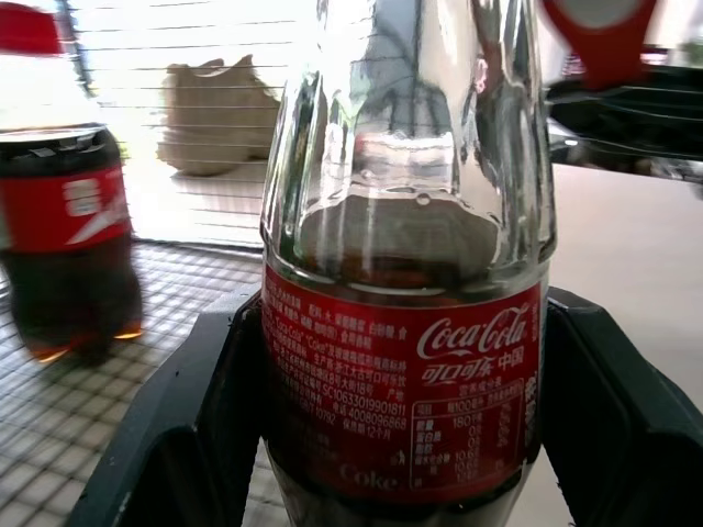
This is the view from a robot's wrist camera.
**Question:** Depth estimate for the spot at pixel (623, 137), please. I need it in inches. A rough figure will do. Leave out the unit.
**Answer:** 7

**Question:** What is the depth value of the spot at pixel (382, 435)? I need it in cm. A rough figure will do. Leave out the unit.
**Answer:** 6

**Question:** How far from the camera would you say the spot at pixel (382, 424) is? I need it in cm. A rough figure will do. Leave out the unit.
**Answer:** 6

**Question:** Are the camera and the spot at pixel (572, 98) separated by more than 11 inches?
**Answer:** no

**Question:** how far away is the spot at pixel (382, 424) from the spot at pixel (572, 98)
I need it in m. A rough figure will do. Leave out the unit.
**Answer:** 0.16

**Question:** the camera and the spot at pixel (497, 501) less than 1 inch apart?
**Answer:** no

